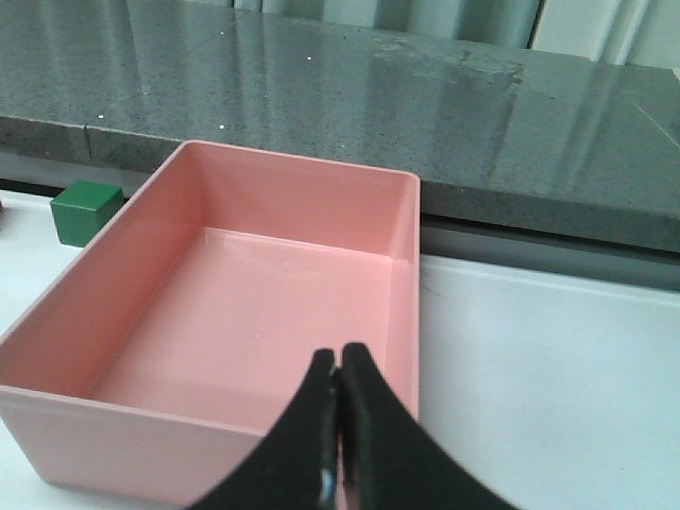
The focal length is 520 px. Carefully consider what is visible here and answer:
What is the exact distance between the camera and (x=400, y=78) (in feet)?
2.656

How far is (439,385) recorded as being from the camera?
17.33 inches

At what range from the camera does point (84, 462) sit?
0.313 m

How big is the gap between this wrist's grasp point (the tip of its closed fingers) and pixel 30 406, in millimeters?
241

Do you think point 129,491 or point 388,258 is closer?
point 129,491

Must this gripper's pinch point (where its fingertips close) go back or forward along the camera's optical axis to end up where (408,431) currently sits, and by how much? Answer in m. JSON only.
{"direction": "back", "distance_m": 0.038}

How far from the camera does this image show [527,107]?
0.756m

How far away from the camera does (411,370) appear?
31.8cm

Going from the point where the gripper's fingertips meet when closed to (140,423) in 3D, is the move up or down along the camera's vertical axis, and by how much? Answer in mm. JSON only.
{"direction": "down", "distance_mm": 63}

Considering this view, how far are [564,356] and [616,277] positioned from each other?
15.8 cm

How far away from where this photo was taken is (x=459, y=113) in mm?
708

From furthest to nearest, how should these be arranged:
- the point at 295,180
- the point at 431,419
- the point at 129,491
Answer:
the point at 295,180, the point at 431,419, the point at 129,491

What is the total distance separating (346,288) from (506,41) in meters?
0.781

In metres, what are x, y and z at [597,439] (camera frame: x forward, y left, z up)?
(0.413, -0.204, -0.154)

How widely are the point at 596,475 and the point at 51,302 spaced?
397 mm

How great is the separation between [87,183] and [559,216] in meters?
0.487

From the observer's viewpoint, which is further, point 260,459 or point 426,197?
point 426,197

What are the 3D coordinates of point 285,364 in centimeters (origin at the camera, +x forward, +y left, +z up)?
(43.3, 4.2, -10.1)

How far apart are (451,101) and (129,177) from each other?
0.442m

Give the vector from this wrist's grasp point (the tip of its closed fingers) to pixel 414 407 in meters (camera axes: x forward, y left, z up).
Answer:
(0.171, -0.040, -0.058)

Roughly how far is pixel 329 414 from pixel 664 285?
61.7 centimetres

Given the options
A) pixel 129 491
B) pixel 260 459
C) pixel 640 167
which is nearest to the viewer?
pixel 260 459

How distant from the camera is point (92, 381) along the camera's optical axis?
0.394 meters

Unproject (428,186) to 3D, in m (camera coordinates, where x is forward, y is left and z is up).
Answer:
(0.539, -0.095, 0.058)

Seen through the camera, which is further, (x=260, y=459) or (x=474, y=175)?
(x=474, y=175)

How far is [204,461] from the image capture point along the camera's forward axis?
0.958ft

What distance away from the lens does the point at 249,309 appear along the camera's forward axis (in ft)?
1.578
